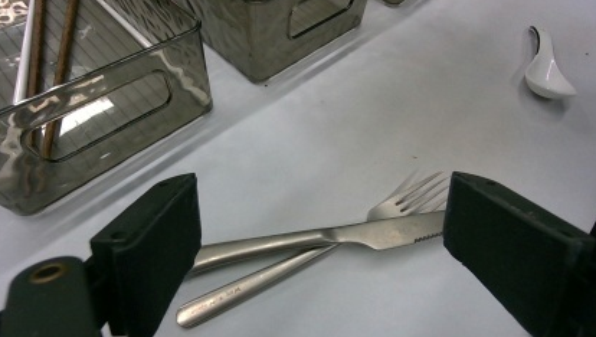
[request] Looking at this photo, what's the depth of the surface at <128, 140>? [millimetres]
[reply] 210 millimetres
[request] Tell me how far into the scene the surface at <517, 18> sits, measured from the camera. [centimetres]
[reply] 37 centimetres
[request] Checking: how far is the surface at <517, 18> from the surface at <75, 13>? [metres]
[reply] 0.48 metres
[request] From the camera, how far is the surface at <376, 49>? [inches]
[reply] 12 inches
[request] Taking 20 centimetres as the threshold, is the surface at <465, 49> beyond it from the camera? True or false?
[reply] true
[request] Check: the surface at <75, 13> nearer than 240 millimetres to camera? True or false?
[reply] false
